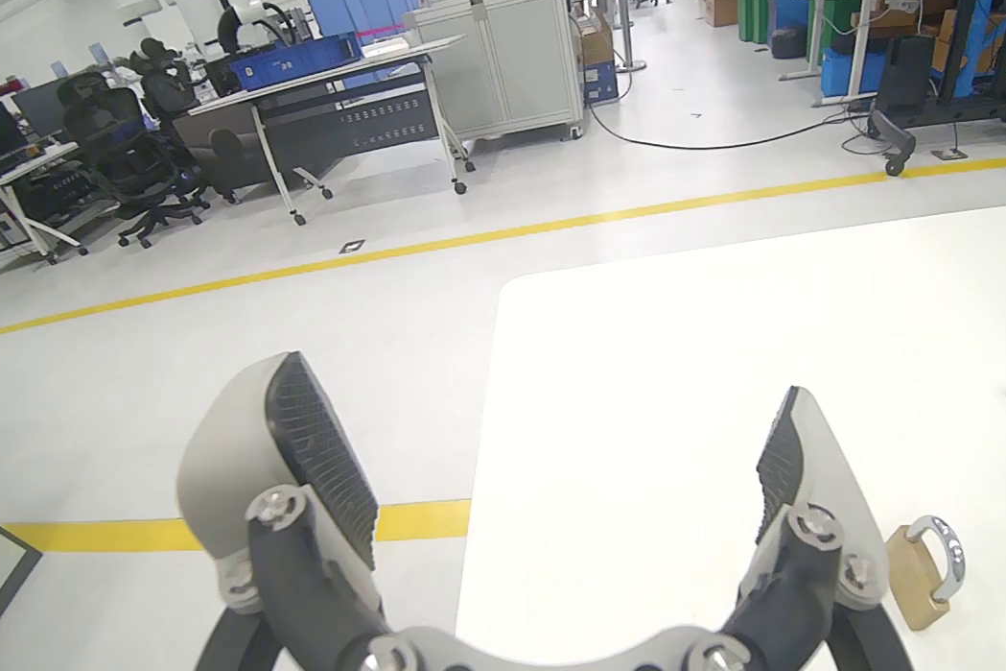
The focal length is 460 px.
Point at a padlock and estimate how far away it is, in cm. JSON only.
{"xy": [919, 580], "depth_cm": 22.4}
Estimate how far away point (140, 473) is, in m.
1.507
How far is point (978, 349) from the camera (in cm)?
34.5
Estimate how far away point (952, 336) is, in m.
0.359
